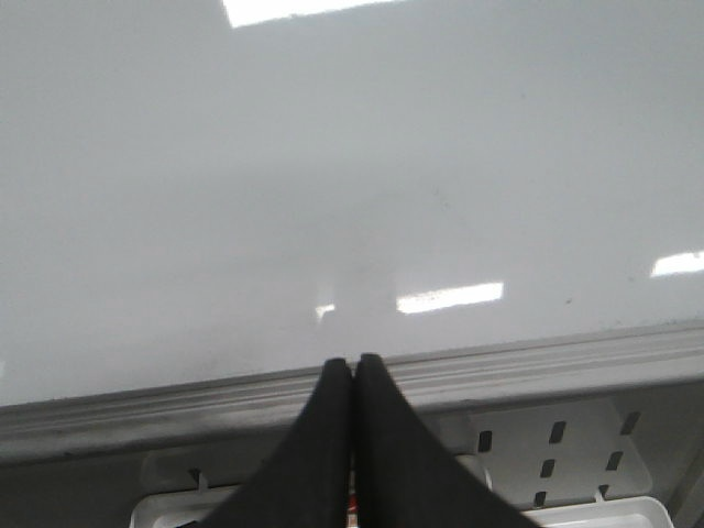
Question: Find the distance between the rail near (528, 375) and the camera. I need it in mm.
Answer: 181

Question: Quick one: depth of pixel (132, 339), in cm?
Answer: 19.3

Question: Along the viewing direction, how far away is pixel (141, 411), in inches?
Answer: 7.3

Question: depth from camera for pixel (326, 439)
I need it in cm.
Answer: 8.1

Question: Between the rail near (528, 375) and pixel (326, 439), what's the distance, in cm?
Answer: 11.8

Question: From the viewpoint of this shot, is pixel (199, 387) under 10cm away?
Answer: No.

